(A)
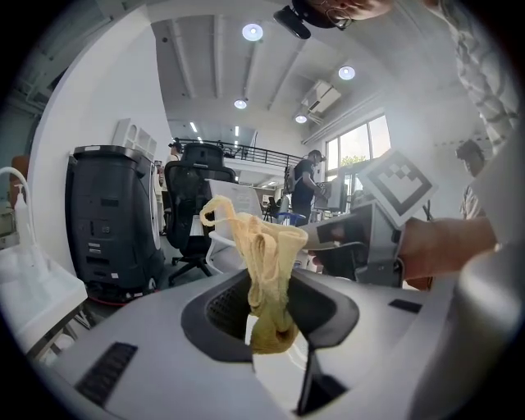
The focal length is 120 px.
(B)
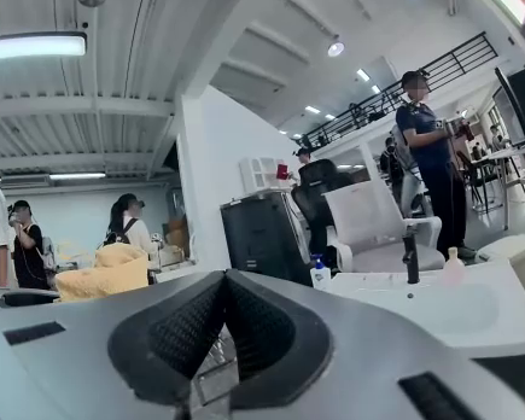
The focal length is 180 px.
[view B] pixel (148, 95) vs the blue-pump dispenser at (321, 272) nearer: the blue-pump dispenser at (321, 272)
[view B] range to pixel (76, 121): 5.0 feet
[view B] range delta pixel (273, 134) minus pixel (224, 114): 2.8 feet
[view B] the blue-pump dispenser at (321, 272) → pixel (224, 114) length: 10.8 feet
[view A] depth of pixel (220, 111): 16.3 feet
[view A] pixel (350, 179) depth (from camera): 14.4 feet
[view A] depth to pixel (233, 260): 2.1 feet
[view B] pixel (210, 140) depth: 9.2 feet
